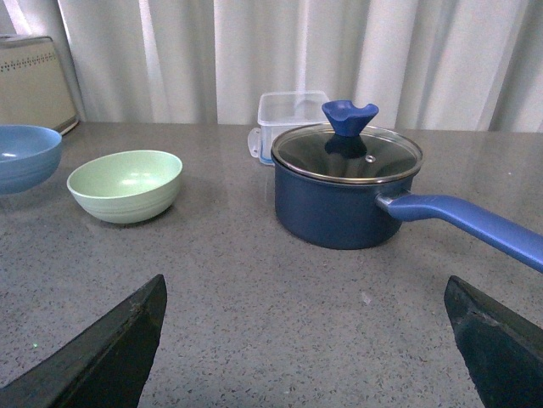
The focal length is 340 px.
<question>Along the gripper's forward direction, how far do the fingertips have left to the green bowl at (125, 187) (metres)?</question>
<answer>Approx. 0.35 m.</answer>
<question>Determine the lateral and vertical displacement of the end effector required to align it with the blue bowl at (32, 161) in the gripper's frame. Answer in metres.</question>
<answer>Left: 0.30 m, down: 0.09 m.</answer>
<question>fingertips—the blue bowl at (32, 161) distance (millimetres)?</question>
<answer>Approx. 435 mm.</answer>
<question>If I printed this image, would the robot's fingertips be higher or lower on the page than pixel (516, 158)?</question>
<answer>Lower.</answer>
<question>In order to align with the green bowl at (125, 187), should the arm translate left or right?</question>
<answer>Left.</answer>
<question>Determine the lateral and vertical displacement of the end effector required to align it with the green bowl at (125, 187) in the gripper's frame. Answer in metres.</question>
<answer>Left: 0.22 m, down: 0.14 m.</answer>
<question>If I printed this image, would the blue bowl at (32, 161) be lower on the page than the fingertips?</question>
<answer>No.</answer>
